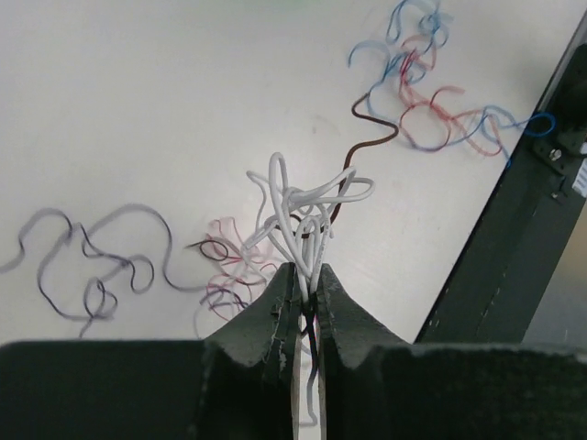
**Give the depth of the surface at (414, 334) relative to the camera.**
Roughly 46.5 centimetres

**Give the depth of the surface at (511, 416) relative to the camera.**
Roughly 2.7 centimetres

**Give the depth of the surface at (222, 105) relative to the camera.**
Roughly 43.4 centimetres

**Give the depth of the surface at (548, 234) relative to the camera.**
Roughly 52.0 centimetres

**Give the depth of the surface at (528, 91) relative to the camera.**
Roughly 53.0 centimetres

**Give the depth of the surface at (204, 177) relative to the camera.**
Roughly 42.4 centimetres

